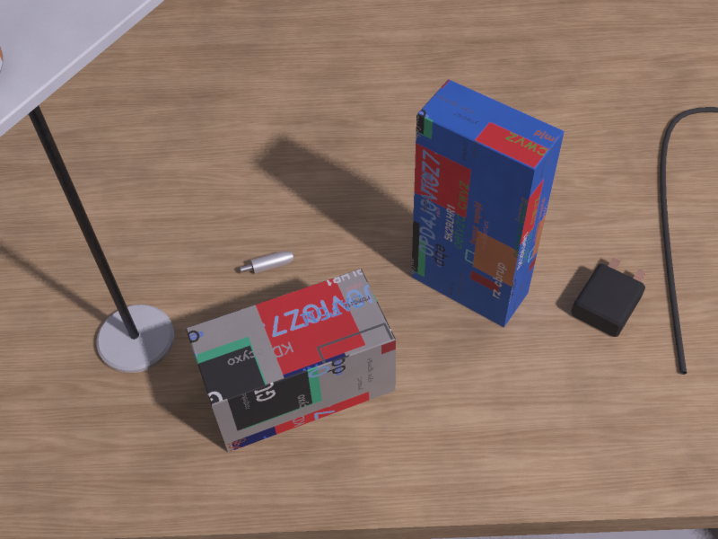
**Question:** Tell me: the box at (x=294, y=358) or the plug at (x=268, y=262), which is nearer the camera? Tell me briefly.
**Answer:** The box is nearer.

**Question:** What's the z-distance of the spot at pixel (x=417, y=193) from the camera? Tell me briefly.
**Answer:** Approximately 662 mm.

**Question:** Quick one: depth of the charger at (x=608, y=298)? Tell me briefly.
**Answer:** It's roughly 711 mm from the lens.

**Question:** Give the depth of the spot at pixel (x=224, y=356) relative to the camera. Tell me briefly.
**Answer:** The spot at pixel (x=224, y=356) sits about 627 mm away.

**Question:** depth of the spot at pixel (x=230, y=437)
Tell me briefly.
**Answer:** It's 651 mm away.

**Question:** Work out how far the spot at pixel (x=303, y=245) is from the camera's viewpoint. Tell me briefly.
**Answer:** The spot at pixel (x=303, y=245) sits about 775 mm away.

